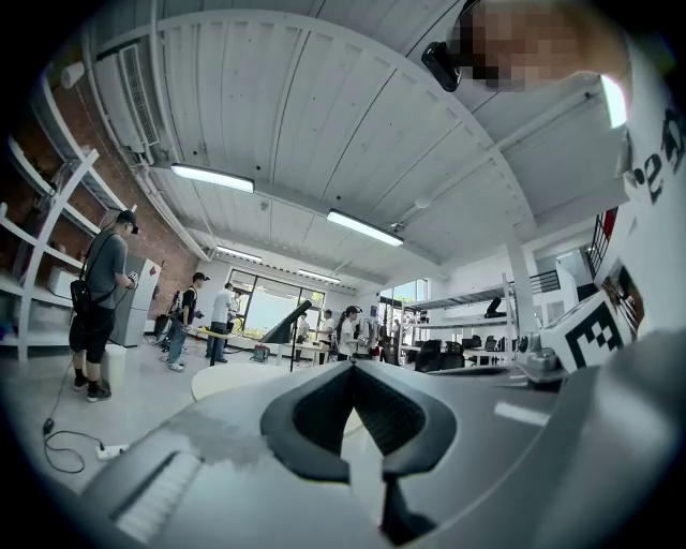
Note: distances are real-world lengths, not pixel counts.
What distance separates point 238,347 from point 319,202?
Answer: 446.8 cm
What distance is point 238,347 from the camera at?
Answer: 391.4 cm
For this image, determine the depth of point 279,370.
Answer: 108.5 cm
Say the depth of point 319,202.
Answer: 206.7 cm
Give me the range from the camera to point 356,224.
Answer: 193.0 cm
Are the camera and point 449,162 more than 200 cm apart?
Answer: Nope
